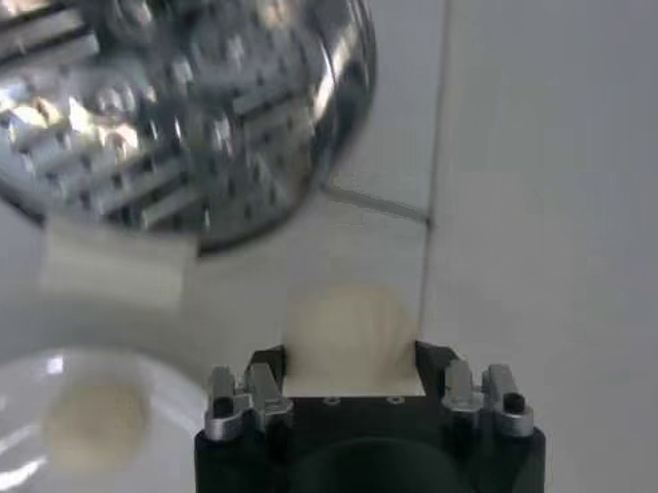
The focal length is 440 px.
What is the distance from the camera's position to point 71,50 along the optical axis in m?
0.329

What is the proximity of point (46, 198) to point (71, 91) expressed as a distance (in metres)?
0.083

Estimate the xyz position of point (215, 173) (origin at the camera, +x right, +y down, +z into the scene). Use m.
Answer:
(-0.089, -0.057, 0.348)

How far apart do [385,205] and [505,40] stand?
0.366 m

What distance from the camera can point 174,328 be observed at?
0.450 m

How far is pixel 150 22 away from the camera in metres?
0.353

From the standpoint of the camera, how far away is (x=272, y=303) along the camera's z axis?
1.606 feet

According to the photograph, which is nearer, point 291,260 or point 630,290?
point 291,260

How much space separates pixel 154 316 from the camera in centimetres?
44.6

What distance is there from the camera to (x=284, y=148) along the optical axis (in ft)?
1.210

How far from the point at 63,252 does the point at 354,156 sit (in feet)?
1.245

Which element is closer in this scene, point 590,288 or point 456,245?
point 456,245

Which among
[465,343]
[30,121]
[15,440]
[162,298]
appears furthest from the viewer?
[465,343]

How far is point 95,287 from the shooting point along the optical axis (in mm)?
258

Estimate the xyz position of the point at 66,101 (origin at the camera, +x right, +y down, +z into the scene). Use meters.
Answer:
(-0.190, -0.105, 0.320)

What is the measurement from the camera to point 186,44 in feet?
1.179

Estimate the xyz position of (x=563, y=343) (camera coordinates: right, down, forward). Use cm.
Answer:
(32.9, 13.6, 60.9)

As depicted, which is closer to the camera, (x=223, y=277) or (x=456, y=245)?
(x=223, y=277)

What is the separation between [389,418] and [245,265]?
357 millimetres

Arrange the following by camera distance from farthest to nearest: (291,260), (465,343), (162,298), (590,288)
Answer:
(590,288) > (465,343) > (291,260) > (162,298)

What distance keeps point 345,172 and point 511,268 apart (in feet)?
0.877

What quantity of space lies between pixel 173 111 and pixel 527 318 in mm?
508

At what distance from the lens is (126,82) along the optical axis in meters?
0.337
